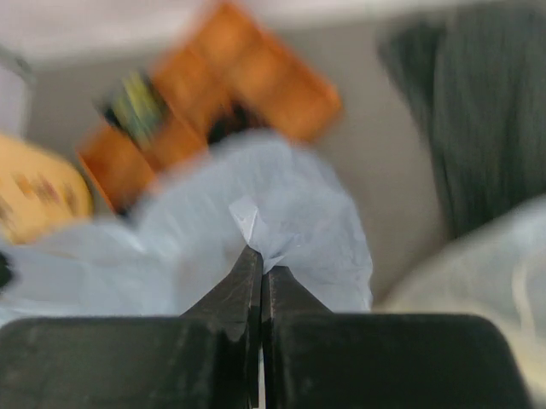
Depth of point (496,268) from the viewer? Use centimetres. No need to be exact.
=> 30 cm
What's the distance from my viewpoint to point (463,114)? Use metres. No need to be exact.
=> 0.43 m
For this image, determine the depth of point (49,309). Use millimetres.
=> 193 mm
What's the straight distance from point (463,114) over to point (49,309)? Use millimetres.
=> 442 mm
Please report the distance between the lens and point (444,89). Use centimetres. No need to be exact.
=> 43 cm
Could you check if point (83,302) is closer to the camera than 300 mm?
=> yes
